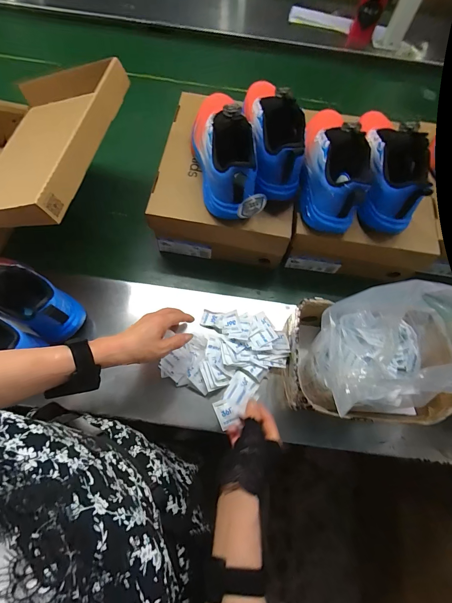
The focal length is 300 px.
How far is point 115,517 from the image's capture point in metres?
0.212

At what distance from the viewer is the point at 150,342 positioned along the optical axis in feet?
1.373

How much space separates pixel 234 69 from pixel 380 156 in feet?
2.585

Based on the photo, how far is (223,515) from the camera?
1.088ft

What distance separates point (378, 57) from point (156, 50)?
0.684m

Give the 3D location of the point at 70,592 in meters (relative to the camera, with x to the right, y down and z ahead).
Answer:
(-0.081, 0.151, 0.157)

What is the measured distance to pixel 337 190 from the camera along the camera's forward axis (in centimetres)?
44.4

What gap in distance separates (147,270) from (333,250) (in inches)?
14.22

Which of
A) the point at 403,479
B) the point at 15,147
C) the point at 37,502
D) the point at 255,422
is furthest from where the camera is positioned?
the point at 403,479

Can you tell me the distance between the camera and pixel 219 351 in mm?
519

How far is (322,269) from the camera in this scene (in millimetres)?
623

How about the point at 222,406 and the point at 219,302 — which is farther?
the point at 219,302

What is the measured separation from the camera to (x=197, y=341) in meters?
0.520

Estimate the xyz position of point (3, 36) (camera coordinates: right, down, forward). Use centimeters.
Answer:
(-65.7, -78.1, 89.5)

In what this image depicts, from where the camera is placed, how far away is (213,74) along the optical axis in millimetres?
1020

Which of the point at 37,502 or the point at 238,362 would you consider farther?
the point at 238,362

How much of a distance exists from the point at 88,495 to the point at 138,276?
0.444 m

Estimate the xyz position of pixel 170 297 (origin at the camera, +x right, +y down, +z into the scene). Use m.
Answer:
(-0.105, -0.007, 0.568)

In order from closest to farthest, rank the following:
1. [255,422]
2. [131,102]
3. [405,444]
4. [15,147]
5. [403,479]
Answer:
[255,422] → [405,444] → [15,147] → [131,102] → [403,479]

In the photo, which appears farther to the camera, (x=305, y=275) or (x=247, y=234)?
(x=305, y=275)

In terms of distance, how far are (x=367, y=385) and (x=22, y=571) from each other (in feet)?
1.326

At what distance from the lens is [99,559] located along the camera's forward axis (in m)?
0.183

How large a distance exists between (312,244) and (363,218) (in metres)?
0.091
